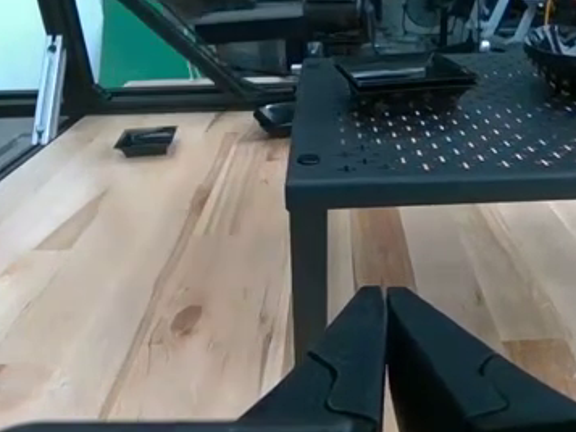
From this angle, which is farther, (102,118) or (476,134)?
(102,118)

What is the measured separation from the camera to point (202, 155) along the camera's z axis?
58.6 cm

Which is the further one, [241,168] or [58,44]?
[58,44]

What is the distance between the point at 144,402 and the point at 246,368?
5.6 centimetres

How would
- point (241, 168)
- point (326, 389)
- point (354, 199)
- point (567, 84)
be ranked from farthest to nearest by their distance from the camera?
point (241, 168) → point (567, 84) → point (354, 199) → point (326, 389)

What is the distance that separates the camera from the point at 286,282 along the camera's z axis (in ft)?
1.217

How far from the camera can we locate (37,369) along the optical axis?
313mm

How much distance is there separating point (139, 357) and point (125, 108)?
1.612ft

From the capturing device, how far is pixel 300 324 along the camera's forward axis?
0.226m

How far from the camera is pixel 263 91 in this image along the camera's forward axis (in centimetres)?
72.5

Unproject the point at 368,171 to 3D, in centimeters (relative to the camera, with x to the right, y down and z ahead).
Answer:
(3.1, -1.7, 19.9)

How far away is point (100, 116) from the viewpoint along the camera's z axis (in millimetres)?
723

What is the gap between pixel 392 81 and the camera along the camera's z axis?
10.17 inches

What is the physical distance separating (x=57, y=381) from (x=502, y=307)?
0.891 feet

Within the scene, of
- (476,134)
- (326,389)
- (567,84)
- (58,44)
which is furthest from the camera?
(58,44)

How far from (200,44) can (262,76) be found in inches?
4.01

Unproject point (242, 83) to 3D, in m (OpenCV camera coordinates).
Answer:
(-0.060, -0.183, 0.729)

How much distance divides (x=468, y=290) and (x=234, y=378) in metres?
0.165

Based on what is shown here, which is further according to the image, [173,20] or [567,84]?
[173,20]

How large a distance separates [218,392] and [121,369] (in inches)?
2.41

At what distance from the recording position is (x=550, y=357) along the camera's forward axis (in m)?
0.287

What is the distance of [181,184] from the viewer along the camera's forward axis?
522 mm

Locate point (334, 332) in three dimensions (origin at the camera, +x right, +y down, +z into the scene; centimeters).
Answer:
(0.7, 1.8, 8.1)
